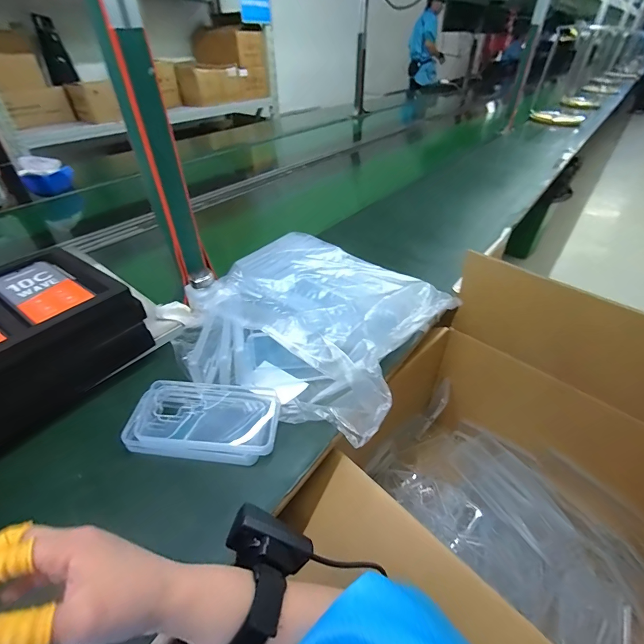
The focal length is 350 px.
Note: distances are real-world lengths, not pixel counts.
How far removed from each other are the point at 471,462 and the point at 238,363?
553 mm

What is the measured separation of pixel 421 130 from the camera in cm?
203.7

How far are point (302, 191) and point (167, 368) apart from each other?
3.168 ft

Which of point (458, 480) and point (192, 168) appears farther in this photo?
point (192, 168)

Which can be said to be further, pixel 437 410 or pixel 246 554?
pixel 437 410

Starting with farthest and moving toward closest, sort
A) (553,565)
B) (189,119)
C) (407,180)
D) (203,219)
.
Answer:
(189,119) → (407,180) → (203,219) → (553,565)

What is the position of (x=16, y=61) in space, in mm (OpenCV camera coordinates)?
(-1559, -1328, 1762)

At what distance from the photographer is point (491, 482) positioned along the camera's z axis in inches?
27.53

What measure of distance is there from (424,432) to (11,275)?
0.847 metres

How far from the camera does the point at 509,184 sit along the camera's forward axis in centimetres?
135.1

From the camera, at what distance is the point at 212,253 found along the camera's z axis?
47.54 inches

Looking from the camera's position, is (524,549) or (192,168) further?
(192,168)

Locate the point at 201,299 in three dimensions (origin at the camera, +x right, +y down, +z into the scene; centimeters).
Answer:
(-20.0, -3.8, 57.3)

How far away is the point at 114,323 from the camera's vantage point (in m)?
0.483

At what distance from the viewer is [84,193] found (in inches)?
48.64

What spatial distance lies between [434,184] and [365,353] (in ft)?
3.657

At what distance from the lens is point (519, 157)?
5.020 feet

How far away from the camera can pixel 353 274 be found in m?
0.623

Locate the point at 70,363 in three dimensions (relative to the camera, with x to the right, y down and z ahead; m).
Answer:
(-0.333, 0.055, 0.457)

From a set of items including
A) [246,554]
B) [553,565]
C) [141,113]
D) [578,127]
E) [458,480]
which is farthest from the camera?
[578,127]

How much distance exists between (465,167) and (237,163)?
997mm

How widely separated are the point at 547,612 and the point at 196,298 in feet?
2.514

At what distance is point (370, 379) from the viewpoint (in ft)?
1.495
